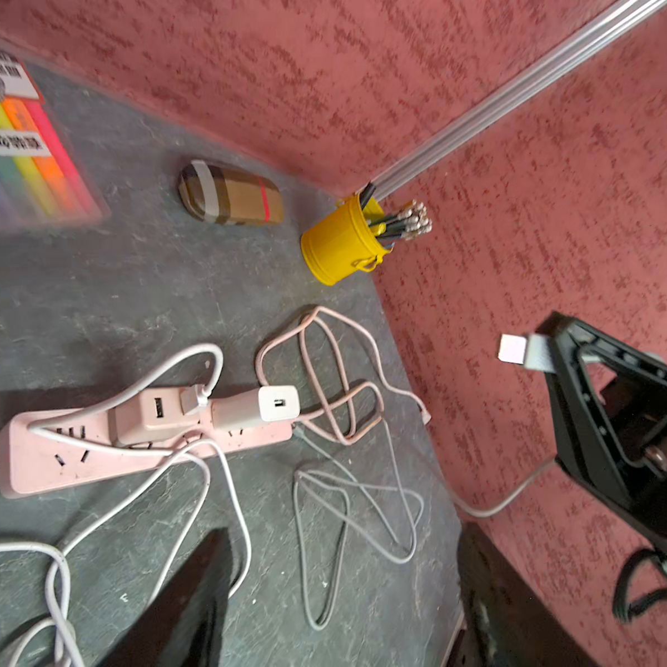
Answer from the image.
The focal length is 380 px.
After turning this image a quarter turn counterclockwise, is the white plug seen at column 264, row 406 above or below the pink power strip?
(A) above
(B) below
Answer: A
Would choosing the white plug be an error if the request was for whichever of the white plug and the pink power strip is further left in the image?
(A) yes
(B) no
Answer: A
